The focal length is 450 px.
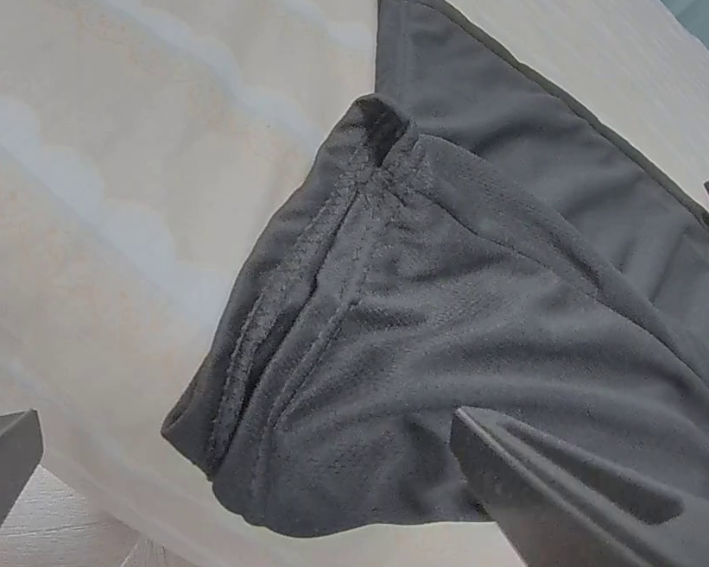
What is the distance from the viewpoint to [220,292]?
127 mm

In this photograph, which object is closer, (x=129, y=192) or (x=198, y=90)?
(x=129, y=192)

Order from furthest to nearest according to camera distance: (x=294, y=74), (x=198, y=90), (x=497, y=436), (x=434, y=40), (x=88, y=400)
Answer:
(x=434, y=40) > (x=294, y=74) > (x=198, y=90) > (x=88, y=400) > (x=497, y=436)

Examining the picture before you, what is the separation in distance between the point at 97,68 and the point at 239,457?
13.8cm

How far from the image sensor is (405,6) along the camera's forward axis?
0.238 metres

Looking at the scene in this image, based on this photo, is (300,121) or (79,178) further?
(300,121)

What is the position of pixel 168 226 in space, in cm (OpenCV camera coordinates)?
(-5.5, -1.6, 12.5)

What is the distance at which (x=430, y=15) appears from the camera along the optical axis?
242 millimetres

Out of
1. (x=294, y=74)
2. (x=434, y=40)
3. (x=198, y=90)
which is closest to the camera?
(x=198, y=90)

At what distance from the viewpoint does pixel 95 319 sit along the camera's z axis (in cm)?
11.1

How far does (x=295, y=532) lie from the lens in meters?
0.126

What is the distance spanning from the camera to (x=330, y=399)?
0.131 m

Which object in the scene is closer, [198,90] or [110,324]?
[110,324]

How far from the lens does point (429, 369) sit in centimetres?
14.3

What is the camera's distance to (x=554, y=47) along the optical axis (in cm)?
34.9

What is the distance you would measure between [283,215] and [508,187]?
103 mm

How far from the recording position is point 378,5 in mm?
234

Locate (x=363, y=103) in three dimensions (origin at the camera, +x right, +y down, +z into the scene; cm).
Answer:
(0.6, -7.3, 17.7)

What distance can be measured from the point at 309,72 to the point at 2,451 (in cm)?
17.7

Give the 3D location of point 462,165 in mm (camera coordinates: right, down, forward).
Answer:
(46, -47, 183)

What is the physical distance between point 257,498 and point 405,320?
69 mm

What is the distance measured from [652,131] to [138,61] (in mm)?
448

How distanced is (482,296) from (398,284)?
3.3 cm
